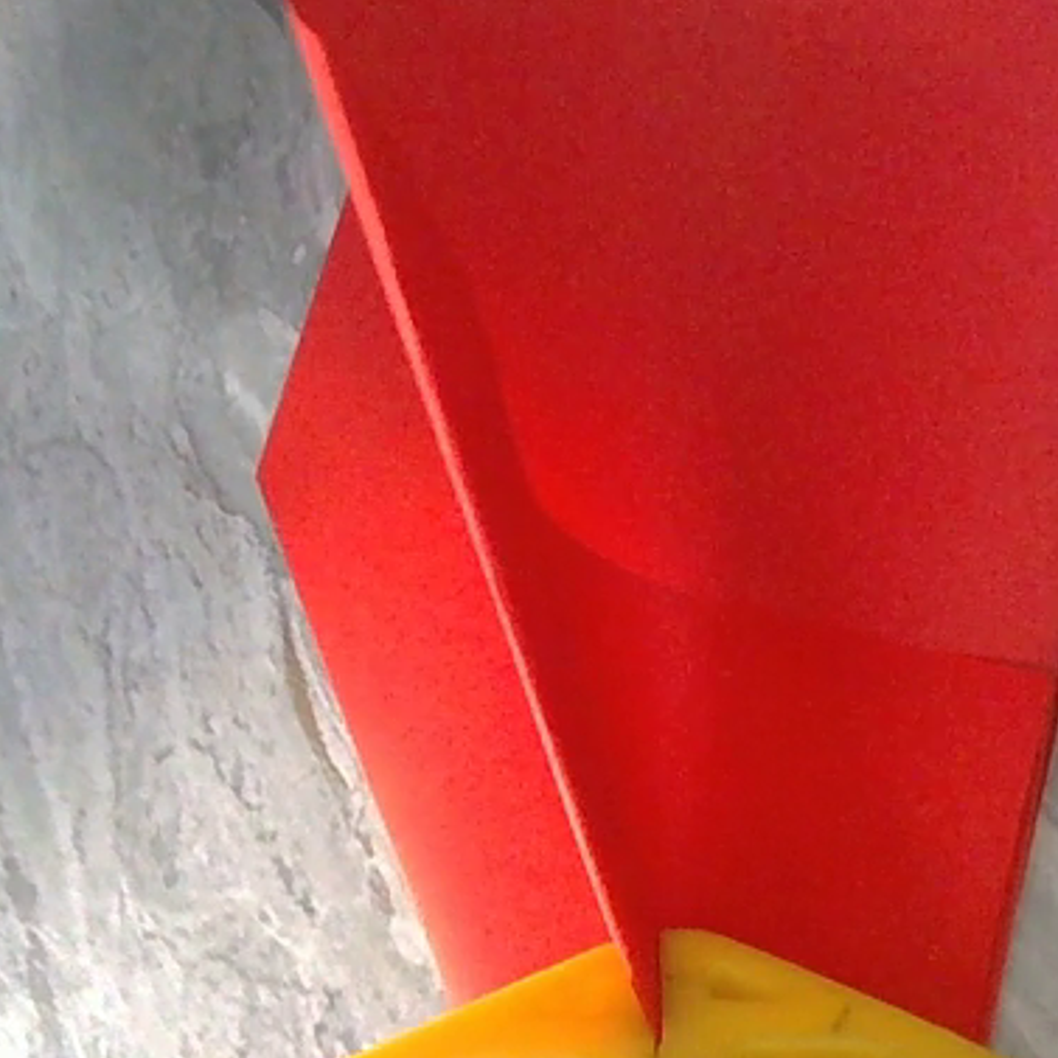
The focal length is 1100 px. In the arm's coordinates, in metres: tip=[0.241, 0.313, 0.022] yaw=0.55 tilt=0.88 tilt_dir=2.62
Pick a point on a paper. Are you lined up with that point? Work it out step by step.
Paper: at (784, 326)
Going straight down, the gripper lands at: (690, 990)
Gap right in the image ≈ 0.018 m
Gap up in the image ≈ 0.056 m
Image right, in the arm's axes = (cos(yaw), sin(yaw)) = (cos(0.55), sin(0.55)) = (0.853, 0.523)
Image up, in the arm's axes = (-sin(yaw), cos(yaw)) = (-0.523, 0.853)
Move = gap right · image right + gap up · image up = 0.018 · (0.853, 0.523) + 0.056 · (-0.523, 0.853) = (-0.014, 0.057) m
New position = tip + move = (0.241, 0.313) + (-0.014, 0.057) = (0.227, 0.370) m
Length of the move = √((-0.014)² + 0.057²) = 0.059 m
Lined up (within 0.02 m)? 0.059 ≥ 0.02, so no
